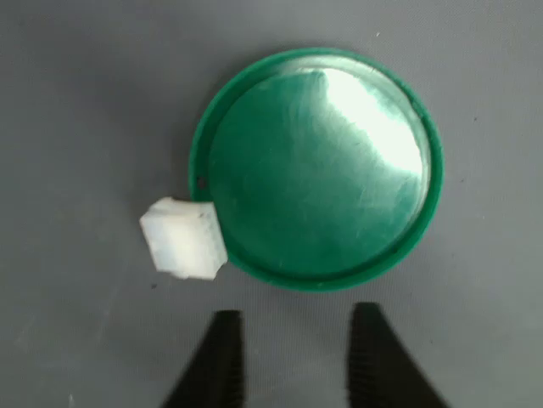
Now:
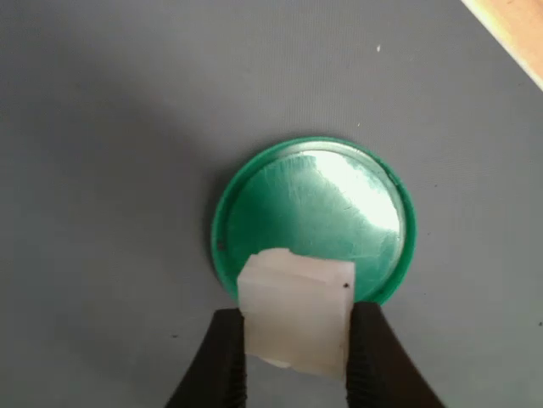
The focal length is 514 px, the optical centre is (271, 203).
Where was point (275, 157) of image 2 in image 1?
[267, 74]
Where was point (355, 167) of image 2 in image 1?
[369, 91]
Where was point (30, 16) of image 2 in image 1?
out of view
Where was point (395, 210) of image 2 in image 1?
[419, 150]
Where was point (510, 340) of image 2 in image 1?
out of view
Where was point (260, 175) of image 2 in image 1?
[249, 96]
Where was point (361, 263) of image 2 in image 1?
[370, 214]
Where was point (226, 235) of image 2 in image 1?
[206, 170]
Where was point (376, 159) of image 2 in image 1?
[396, 81]
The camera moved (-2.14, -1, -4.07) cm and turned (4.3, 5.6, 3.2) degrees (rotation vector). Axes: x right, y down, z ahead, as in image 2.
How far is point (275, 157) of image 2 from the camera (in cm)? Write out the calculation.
Match in image 1: (267, 74)
Lens distortion: small
With the camera's turn undone = (267, 74) rotated by (-4.3, -5.6, -3.2) degrees = (211, 115)
Disparity in x = 211 - 275 = -64 px
Pixels from centre = 211 - 271 = -60 px
Depth = (focal length * move right - pixels from centre * move ahead) / disparity = (514 * (-2.14) - (-60) * (-4.07)) / (-64) = (-1099.96 - 244.2) / (-64) = -1344.16 / (-64) = 21.0 cm
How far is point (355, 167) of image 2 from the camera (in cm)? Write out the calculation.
Match in image 1: (369, 91)
Lens distortion: small
With the camera's turn undone = (369, 91) rotated by (-4.3, -5.6, -3.2) degrees = (312, 128)
Disparity in x = 312 - 355 = -43 px
Pixels from centre = 312 - 271 = 41 px
Depth = (focal length * move right - pixels from centre * move ahead) / disparity = (514 * (-2.14) - 41 * (-4.07)) / (-43) = (-1099.96 - (-166.87)) / (-43) = -933.09 / (-43) = 21.7 cm
